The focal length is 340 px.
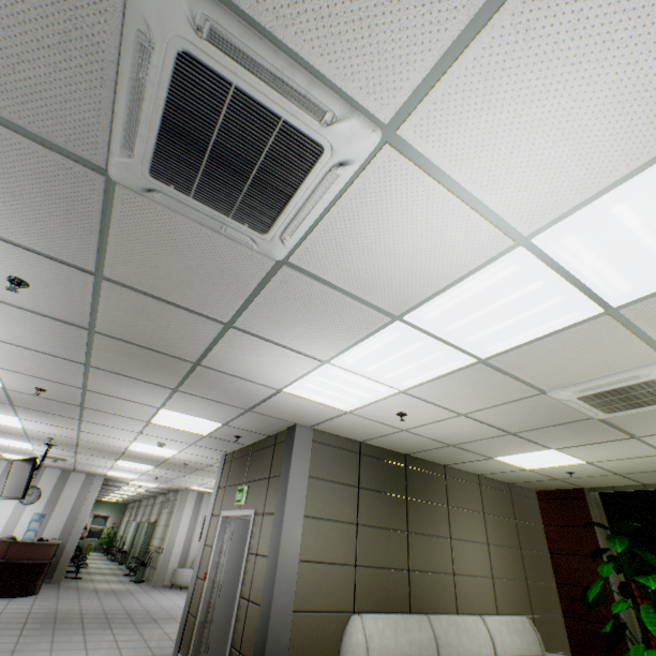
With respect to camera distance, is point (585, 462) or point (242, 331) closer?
point (242, 331)

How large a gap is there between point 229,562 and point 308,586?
7.88 feet

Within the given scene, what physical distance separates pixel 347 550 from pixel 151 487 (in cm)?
1339

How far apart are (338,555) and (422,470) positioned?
87.5 inches

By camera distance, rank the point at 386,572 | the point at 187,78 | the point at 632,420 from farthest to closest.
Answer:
the point at 386,572 → the point at 632,420 → the point at 187,78

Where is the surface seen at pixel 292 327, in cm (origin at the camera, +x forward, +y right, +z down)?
(287, -30, -1)

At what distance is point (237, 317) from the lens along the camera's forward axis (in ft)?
9.33

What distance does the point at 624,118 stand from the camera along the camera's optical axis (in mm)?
1345

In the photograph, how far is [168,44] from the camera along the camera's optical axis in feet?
4.02

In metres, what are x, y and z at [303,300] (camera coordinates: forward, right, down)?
(2.54, -0.18, -0.20)

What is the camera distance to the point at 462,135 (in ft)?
4.77

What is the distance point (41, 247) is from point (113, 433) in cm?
574

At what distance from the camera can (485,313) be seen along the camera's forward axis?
2.47 m

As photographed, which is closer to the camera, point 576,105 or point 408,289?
point 576,105

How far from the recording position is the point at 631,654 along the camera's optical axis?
492cm

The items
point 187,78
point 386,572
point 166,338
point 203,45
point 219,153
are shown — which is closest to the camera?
point 203,45

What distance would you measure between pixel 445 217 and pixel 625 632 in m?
8.29

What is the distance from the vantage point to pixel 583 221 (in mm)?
1754

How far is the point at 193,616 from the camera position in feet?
19.0

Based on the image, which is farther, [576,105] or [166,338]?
[166,338]

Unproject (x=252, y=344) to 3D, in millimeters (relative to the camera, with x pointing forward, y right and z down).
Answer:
(3184, -702, 153)

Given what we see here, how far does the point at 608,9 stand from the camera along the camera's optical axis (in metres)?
1.09

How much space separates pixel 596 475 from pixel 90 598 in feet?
42.2
